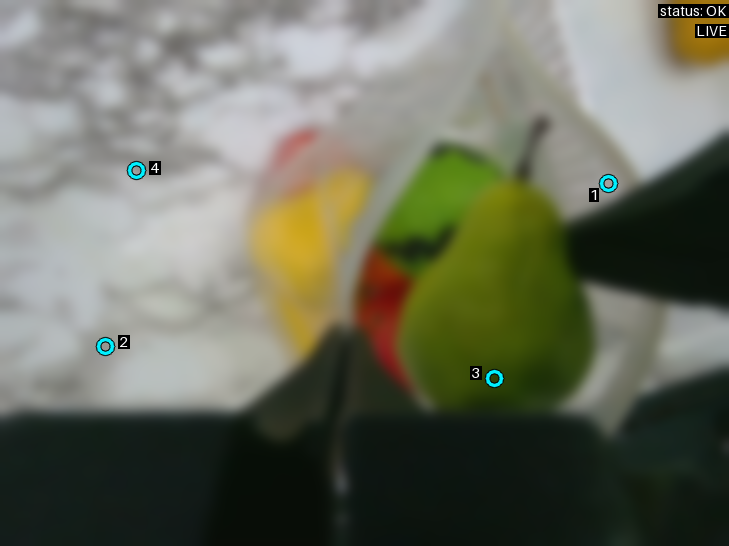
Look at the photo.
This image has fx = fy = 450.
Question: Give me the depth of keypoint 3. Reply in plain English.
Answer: About 13.9 centimetres.

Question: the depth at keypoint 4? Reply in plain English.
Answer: That's 34.0 centimetres.

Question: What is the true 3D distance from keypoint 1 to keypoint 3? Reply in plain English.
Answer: 22.2 centimetres or so.

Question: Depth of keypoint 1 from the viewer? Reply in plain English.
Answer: About 29.8 centimetres.

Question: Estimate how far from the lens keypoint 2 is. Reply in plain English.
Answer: Keypoint 2 sits about 34.7 centimetres away.

